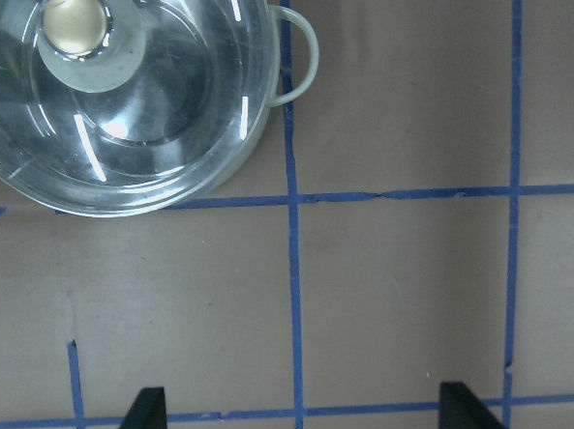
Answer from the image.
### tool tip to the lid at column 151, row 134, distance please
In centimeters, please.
32.3 centimeters

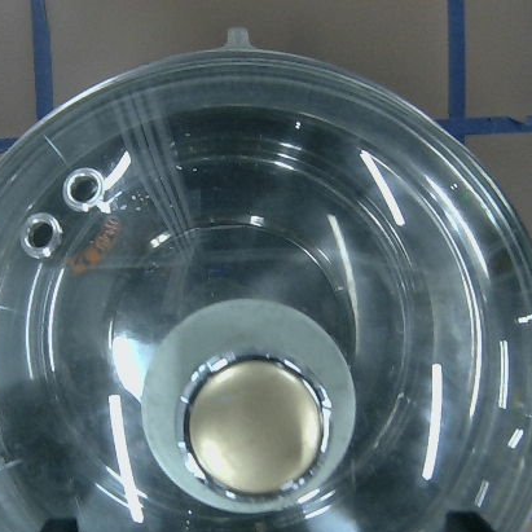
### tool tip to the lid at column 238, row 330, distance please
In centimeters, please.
5.5 centimeters

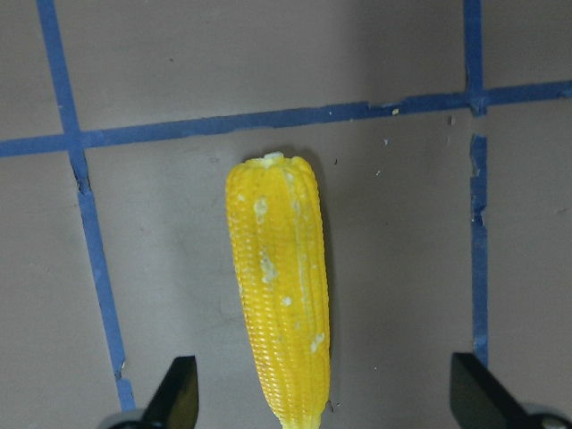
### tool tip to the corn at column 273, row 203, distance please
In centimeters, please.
8.2 centimeters

